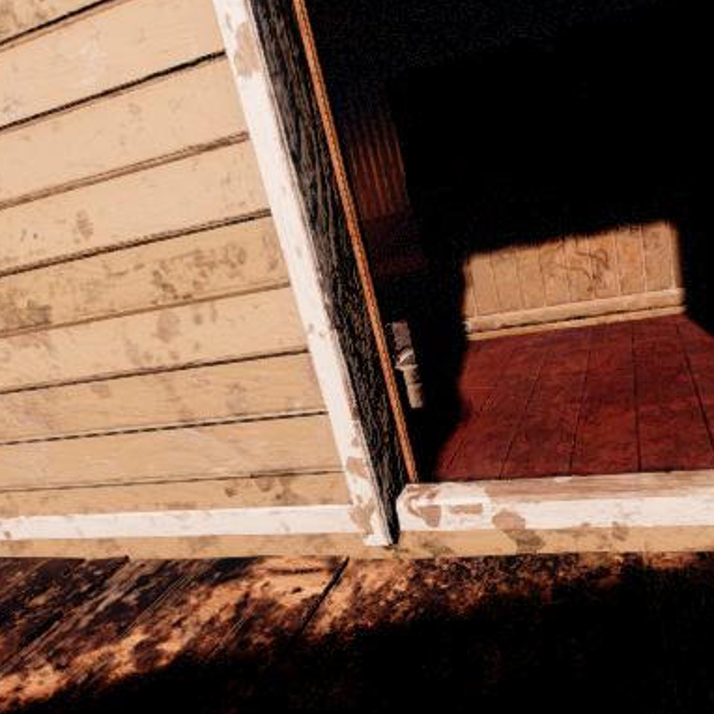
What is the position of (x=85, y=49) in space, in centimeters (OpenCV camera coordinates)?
(-78, -90, 193)

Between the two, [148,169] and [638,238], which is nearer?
[148,169]

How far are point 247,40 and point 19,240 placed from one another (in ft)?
3.87

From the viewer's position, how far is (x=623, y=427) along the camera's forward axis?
2262 mm

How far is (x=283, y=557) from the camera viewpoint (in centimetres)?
221

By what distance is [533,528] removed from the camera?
1.79 meters

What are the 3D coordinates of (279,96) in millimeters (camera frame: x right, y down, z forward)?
(-188, -679, 1640)

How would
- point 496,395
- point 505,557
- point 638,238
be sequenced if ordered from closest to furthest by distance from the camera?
1. point 505,557
2. point 496,395
3. point 638,238

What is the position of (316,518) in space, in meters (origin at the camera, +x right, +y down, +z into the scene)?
(-0.13, 0.57, 2.12)

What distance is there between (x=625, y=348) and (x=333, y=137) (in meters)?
2.16

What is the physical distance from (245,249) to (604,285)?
8.87 ft

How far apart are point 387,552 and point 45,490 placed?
5.00 feet

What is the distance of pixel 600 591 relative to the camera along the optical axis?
1560 millimetres

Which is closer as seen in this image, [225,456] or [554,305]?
[225,456]

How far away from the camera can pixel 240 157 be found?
1832 mm

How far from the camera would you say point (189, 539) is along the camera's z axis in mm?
2416

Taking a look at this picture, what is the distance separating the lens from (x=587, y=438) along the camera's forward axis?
2.25 m

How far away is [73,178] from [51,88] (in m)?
0.26

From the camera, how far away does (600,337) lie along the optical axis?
3518 mm

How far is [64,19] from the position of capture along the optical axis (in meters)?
1.92

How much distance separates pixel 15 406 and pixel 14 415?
4 centimetres

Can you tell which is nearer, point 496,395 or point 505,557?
point 505,557

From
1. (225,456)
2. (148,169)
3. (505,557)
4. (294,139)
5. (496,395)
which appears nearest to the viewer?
(294,139)
